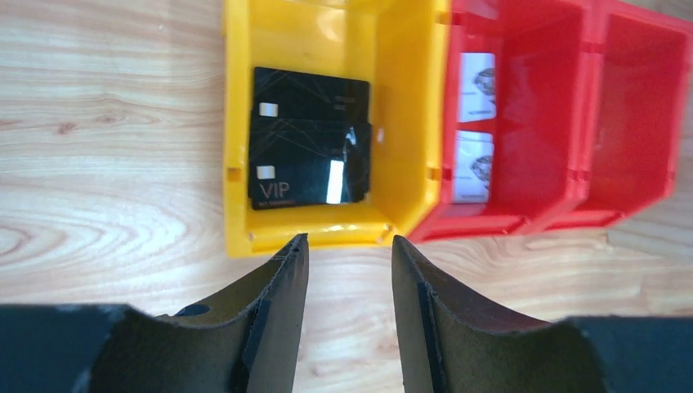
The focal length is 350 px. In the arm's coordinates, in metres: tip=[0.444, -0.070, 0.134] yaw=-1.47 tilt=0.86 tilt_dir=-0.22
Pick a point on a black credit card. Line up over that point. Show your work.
Black credit card: pixel (299, 96)
Where the gripper would land: (302, 215)
Gap right in the picture ≈ 0.002 m
Gap up in the picture ≈ 0.080 m
Picture right, in the arm's axes = (cos(yaw), sin(yaw)) = (cos(-1.47), sin(-1.47)) = (0.101, -0.995)
Picture up, in the arm's axes = (-sin(yaw), cos(yaw)) = (0.995, 0.101)
Move = gap right · picture right + gap up · picture up = 0.002 · (0.101, -0.995) + 0.080 · (0.995, 0.101) = (0.080, 0.006) m
Target = tip + move = (0.444, -0.070) + (0.080, 0.006) = (0.524, -0.064) m
Distance to move = √(0.080² + 0.006²) = 0.080 m
Lined up before the move (within 0.02 m)? 0.080 ≥ 0.02, so no
